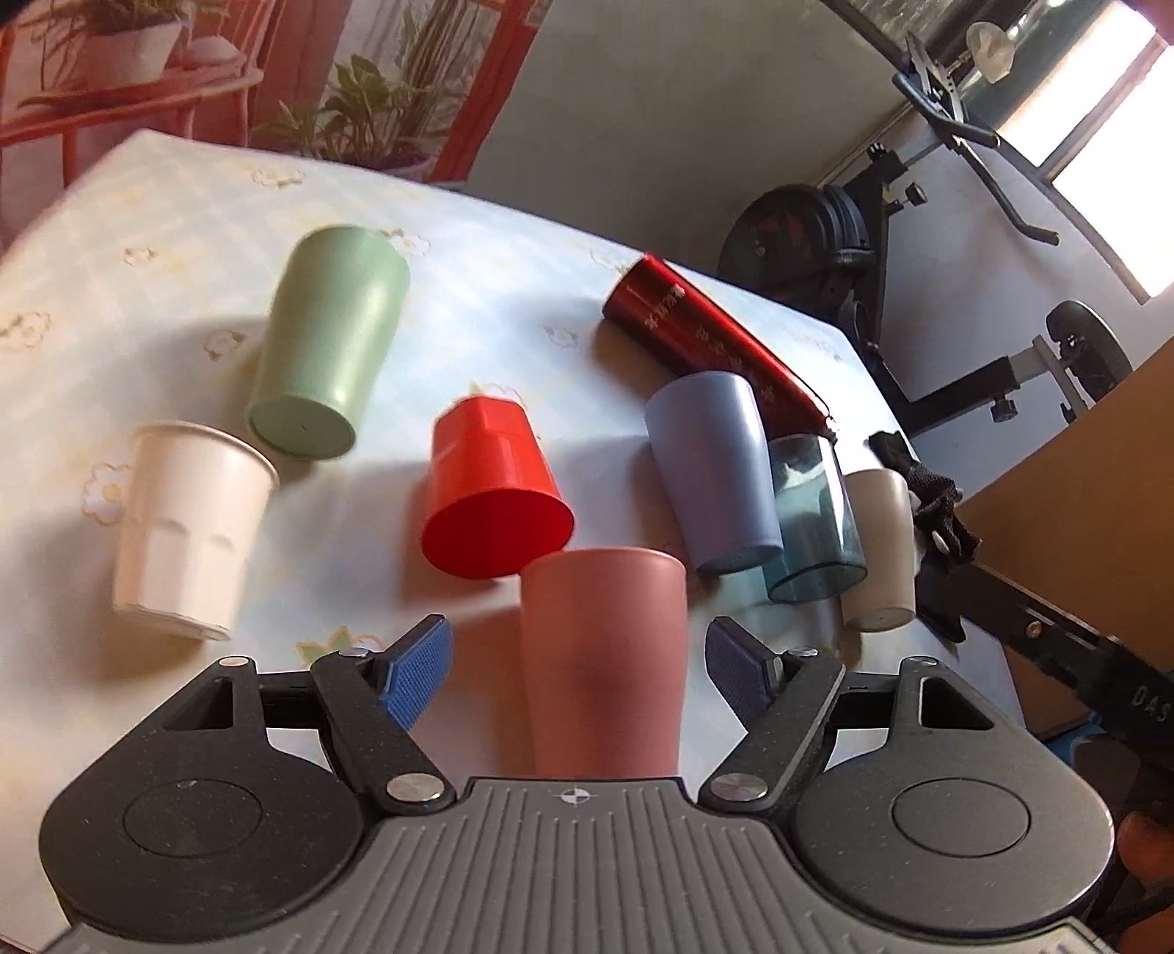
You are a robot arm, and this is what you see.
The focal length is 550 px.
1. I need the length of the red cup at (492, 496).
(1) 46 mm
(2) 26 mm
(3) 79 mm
3
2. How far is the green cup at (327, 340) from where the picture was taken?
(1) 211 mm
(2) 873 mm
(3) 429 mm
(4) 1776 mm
1
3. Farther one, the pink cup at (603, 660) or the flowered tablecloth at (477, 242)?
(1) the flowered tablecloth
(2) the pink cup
1
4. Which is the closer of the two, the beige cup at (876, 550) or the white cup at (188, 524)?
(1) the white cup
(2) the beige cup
1
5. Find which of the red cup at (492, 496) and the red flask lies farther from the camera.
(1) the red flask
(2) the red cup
1
